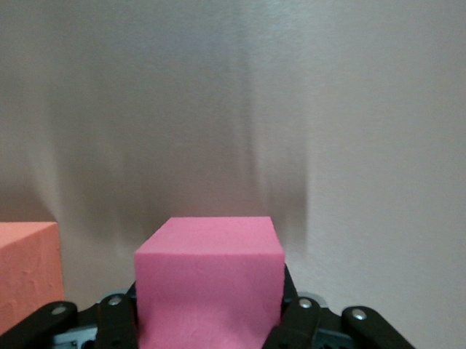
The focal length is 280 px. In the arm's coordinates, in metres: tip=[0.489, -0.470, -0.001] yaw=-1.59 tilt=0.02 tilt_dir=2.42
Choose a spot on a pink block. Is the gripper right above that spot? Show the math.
Pink block: at (211, 276)
Where the gripper would land: (217, 284)
Offset right in the image: about 0.001 m
Offset up in the image: about 0.029 m
Image right, in the arm's axes = (cos(yaw), sin(yaw)) = (cos(-1.59), sin(-1.59)) = (-0.019, -1.000)
Image up, in the arm's axes = (-sin(yaw), cos(yaw)) = (1.000, -0.019)
Move = offset right * image right + offset up * image up = 0.001 * (-0.019, -1.000) + 0.029 * (1.000, -0.019) = (0.029, -0.002) m
New position = tip + move = (0.489, -0.470) + (0.029, -0.002) = (0.518, -0.472) m
Length of the move = sqrt(0.029^2 + (-0.002)^2) = 0.029 m
Lined up (within 0.02 m)? 0.029 >= 0.02, so no
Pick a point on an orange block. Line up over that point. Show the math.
Orange block: at (31, 279)
Where the gripper would land: (217, 284)
Offset right in the image: about -0.098 m
Offset up in the image: about 0.011 m
Image right, in the arm's axes = (cos(yaw), sin(yaw)) = (cos(-1.59), sin(-1.59)) = (-0.019, -1.000)
Image up, in the arm's axes = (-sin(yaw), cos(yaw)) = (1.000, -0.019)
Move = offset right * image right + offset up * image up = -0.098 * (-0.019, -1.000) + 0.011 * (1.000, -0.019) = (0.013, 0.098) m
New position = tip + move = (0.489, -0.470) + (0.013, 0.098) = (0.502, -0.372) m
Length of the move = sqrt(0.013^2 + 0.098^2) = 0.099 m
Lined up before moving (within 0.02 m)? 0.099 >= 0.02, so no
